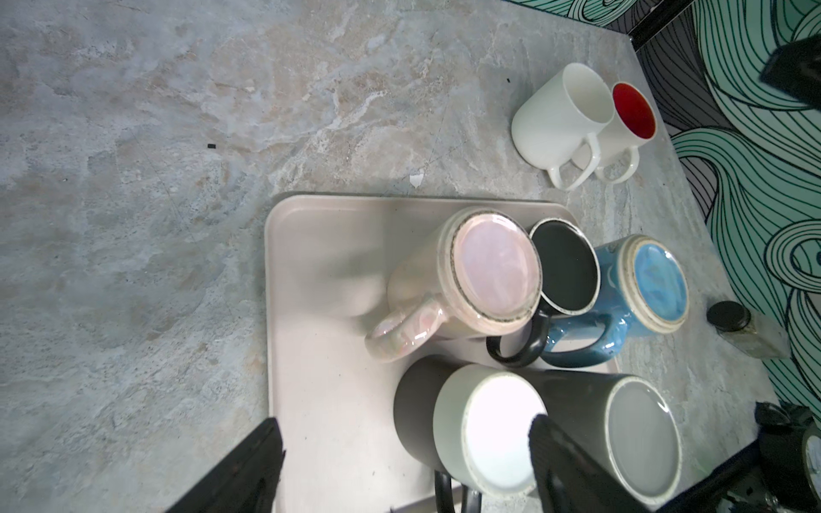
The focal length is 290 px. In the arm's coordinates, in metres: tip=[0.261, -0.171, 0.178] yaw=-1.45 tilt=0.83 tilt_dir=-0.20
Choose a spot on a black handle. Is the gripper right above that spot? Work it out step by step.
Black handle: pixel (531, 351)
Going straight down, the gripper lands at: (341, 384)
Error right in the image ≈ 0.146 m
Error up in the image ≈ 0.024 m
Image right, in the arm's axes = (cos(yaw), sin(yaw)) = (cos(-1.45), sin(-1.45)) = (0.121, -0.993)
Image up, in the arm's axes = (-sin(yaw), cos(yaw)) = (0.993, 0.121)
Move = error right · image right + error up · image up = 0.146 · (0.121, -0.993) + 0.024 · (0.993, 0.121) = (0.041, -0.142) m
New position = tip + move = (0.261, -0.171) + (0.041, -0.142) = (0.302, -0.313) m
Length of the move = √(0.041² + (-0.142)²) = 0.148 m
Lined up (within 0.02 m)? 0.148 ≥ 0.02, so no
